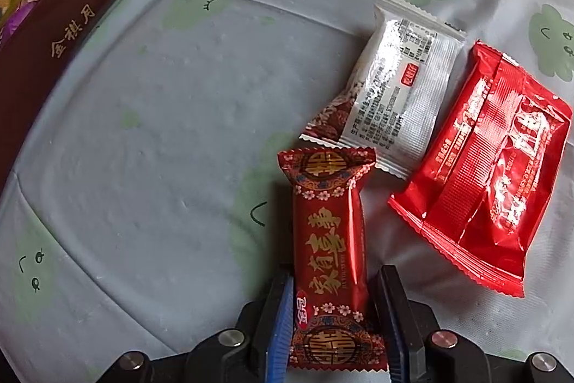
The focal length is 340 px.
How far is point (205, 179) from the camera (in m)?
0.134
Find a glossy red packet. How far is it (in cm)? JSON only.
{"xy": [478, 193], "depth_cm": 11.8}
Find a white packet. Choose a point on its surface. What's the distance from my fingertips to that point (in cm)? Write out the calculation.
Where the fingertips would meet: pixel (338, 279), depth ~ 12.9 cm
White packet: pixel (387, 107), depth ~ 12.9 cm
Forward = object depth - fingertip depth = 12.9 - 12.9 = 0.0 cm
Right of the fingertips ~ 2.0 cm
Down from the fingertips ~ -6.8 cm
Total distance = sqrt(forward**2 + right**2 + down**2) = sqrt(0.0**2 + 2.0**2 + (-6.8)**2) = 7.1 cm
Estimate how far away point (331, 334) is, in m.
0.103
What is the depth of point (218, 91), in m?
0.148
